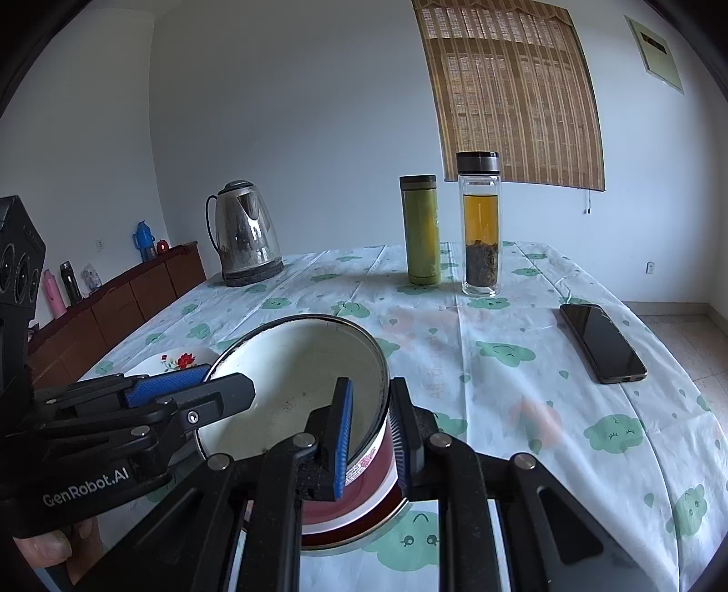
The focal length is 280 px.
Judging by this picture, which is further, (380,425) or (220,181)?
(220,181)

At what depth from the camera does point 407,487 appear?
0.218 ft

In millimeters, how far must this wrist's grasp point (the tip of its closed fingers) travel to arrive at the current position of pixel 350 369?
21

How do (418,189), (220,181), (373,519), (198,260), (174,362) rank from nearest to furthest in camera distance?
(373,519), (174,362), (418,189), (220,181), (198,260)

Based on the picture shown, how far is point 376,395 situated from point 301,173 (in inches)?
74.38

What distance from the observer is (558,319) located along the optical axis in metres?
0.312

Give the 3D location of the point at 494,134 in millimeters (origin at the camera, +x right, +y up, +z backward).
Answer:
(793, 1109, -1335)

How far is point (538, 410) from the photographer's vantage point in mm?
197

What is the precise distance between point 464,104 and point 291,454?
191.4 cm

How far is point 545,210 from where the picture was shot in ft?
4.750

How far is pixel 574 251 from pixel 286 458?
2.082m

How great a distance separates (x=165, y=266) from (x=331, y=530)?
95.41 inches

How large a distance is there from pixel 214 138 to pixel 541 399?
96.64 inches

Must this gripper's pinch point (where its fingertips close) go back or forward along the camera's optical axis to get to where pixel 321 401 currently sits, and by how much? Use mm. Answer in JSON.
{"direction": "forward", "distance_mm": 26}

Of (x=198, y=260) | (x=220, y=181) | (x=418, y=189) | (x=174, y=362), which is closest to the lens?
(x=174, y=362)

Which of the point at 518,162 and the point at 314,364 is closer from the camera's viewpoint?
the point at 314,364

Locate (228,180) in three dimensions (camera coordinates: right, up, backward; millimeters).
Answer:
(-1072, 1034, -1801)

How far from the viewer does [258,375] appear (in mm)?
161

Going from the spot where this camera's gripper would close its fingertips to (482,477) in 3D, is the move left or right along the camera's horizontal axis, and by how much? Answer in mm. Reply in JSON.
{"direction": "right", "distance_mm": 30}

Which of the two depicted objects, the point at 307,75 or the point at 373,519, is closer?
the point at 373,519

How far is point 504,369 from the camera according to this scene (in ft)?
0.816

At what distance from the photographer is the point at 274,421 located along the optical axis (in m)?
0.153

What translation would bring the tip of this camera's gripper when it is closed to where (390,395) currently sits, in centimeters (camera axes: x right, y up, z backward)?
(0.9, 0.3, 1.7)

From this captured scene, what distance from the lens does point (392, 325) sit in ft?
1.174

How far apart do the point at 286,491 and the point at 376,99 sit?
188.0 cm

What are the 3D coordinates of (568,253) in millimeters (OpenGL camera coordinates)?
(1372, 408, -1511)

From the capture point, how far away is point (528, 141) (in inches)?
50.56
